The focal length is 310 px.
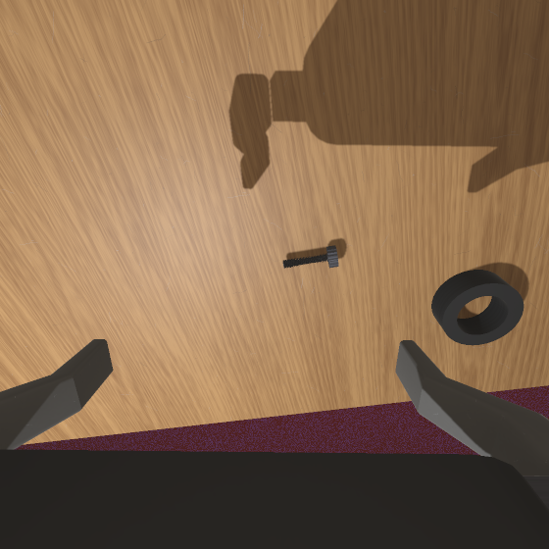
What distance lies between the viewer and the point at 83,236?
8.47 inches

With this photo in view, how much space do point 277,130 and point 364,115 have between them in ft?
0.159

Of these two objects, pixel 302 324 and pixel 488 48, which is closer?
pixel 488 48

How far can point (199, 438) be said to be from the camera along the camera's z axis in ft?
5.879

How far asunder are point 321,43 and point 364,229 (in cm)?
10.5

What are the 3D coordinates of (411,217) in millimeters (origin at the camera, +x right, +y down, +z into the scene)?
(87, -37, 198)

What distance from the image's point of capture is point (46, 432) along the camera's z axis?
1.064 feet

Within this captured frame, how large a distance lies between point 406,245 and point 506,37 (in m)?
0.115

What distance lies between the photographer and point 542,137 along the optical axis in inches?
6.80

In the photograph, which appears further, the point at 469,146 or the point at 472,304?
the point at 472,304

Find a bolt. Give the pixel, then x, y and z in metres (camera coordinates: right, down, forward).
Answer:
[329,256], at (0.035, -0.012, 0.199)

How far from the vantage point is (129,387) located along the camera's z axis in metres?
0.286

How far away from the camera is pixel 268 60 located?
6.38 inches

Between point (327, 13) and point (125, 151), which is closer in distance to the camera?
point (327, 13)

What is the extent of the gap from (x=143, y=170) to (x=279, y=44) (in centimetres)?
10.5

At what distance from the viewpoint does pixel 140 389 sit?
28.6cm

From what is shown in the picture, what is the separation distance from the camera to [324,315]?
0.237 m

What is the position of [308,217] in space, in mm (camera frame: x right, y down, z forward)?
(22, -37, 201)
